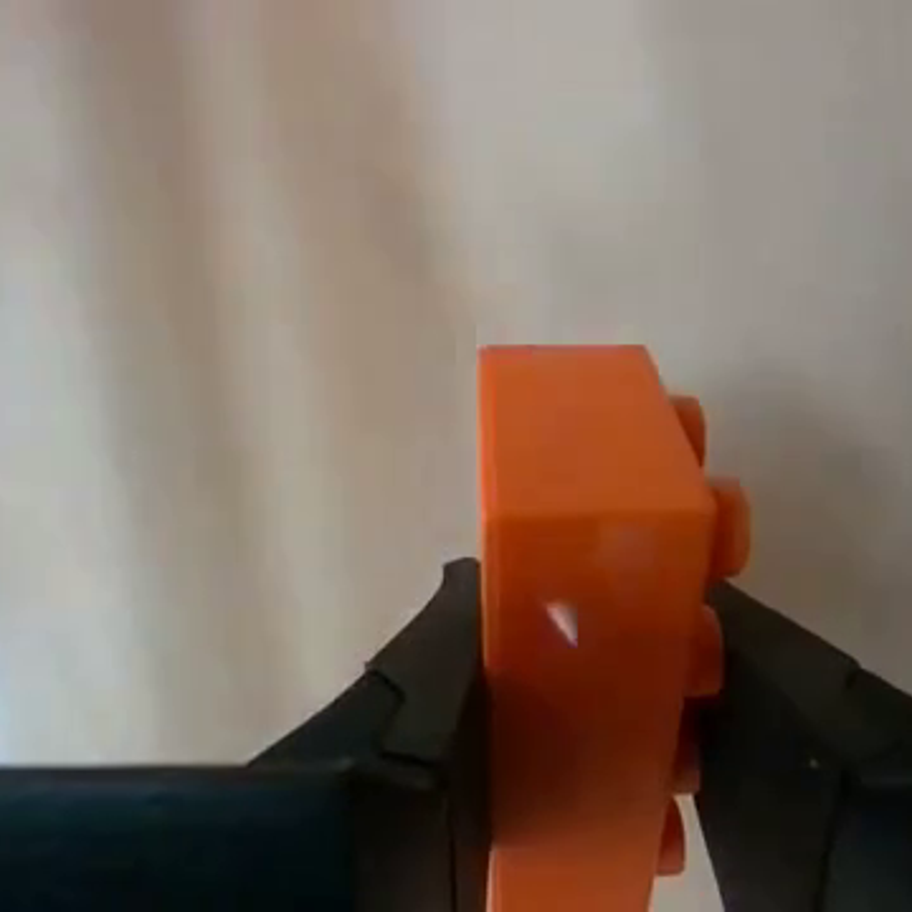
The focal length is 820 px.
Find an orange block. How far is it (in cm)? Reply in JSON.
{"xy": [601, 543], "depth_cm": 7.1}
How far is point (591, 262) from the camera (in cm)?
13.2
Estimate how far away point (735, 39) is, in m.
0.12
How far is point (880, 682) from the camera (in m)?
0.07
